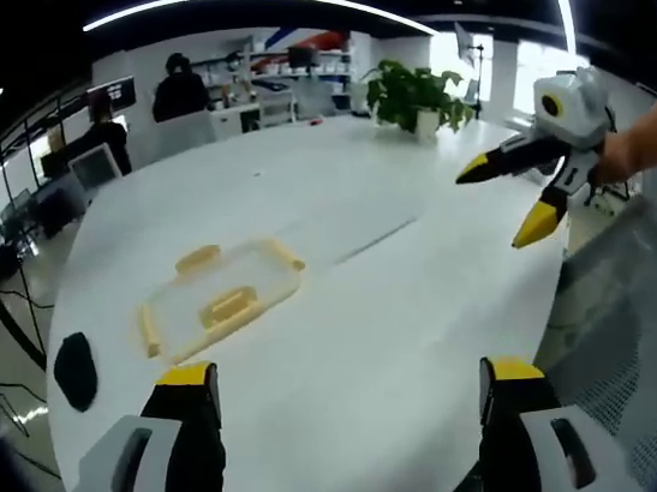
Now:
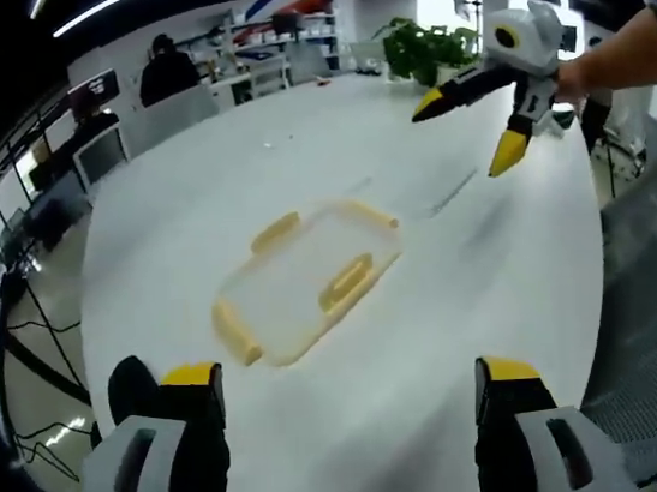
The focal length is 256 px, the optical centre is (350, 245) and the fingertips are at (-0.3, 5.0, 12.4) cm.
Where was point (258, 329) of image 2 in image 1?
[164, 332]
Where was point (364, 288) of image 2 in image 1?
[249, 317]
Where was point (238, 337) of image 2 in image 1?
[146, 334]
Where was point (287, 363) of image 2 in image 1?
[175, 362]
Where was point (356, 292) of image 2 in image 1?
[239, 318]
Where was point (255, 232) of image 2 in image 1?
[181, 255]
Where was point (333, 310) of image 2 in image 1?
[213, 329]
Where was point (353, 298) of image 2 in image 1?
[237, 323]
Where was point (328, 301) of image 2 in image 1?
[209, 320]
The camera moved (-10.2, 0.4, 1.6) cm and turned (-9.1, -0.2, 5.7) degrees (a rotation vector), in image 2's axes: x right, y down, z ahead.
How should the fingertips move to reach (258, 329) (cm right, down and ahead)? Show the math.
In image 1: (164, 332)
Lens distortion: too large to triangulate
Depth: about 19.8 cm
Right of the camera: about -7.7 cm
Down from the camera: about 7.1 cm
Offset = (right, down, depth) - fingertips = (-7.7, 7.1, 19.8) - (-0.3, 5.0, 12.4) = (-7.4, 2.1, 7.4) cm
Between the fingers? no
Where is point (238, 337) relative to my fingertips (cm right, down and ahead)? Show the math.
In image 1: (146, 334)
Lens distortion: too large to triangulate
Depth: about 18.1 cm
Right of the camera: about -8.9 cm
Down from the camera: about 7.4 cm
Offset = (right, down, depth) - fingertips = (-8.9, 7.4, 18.1) - (-0.3, 5.0, 12.4) = (-8.6, 2.4, 5.7) cm
Between the fingers? no
